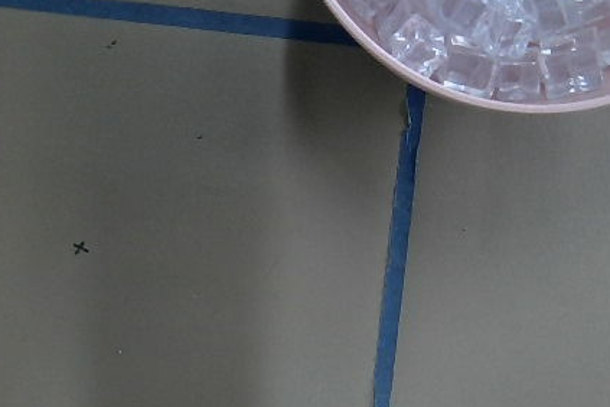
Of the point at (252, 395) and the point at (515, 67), the point at (515, 67) is higher.
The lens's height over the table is 35.6 cm.
